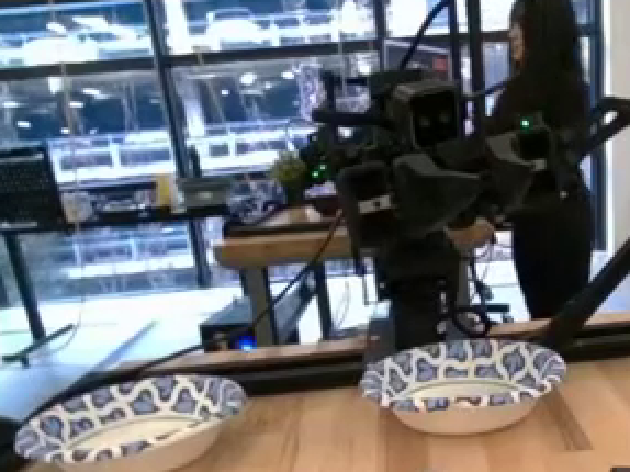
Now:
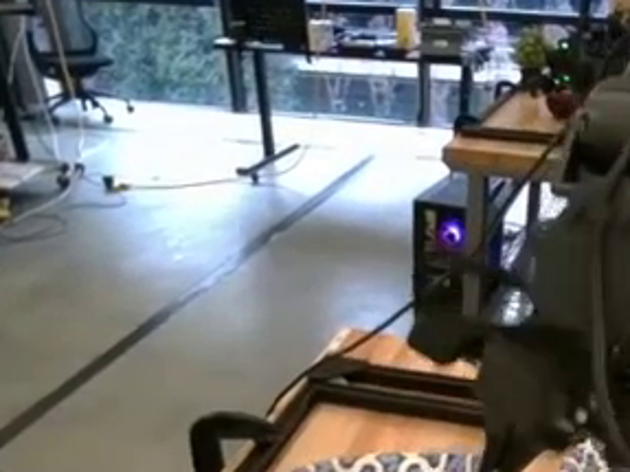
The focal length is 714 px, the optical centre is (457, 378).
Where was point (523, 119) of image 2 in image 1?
[295, 220]
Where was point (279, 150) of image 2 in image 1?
[51, 333]
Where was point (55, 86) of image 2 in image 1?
out of view
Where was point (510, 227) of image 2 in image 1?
[306, 343]
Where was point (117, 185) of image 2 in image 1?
out of view
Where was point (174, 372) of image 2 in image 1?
out of view
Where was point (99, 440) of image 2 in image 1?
out of view
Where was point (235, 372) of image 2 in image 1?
out of view
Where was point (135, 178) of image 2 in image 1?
out of view
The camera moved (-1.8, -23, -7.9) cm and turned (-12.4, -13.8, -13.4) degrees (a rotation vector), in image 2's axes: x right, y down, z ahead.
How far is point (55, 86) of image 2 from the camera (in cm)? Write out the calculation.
Match in image 1: out of view, so can't triangulate
Depth by eye ≈ 551.1 cm
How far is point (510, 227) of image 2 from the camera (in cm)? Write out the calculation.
Match in image 1: (306, 343)
Lens distortion: small
Without the rotation = (306, 343) rotated by (12.4, 13.8, 13.4) degrees = (508, 172)
Parallax in y = 172 - 227 = -55 px
Pixels from centre = 172 - 378 = -206 px
Depth = (focal length * move down - pixels from centre * move ahead) / parallax = (714 * (-23) - (-206) * (-7.9)) / (-55) = (-16422 - 1627.4) / (-55) = -18049.4 / (-55) = 328.2 cm
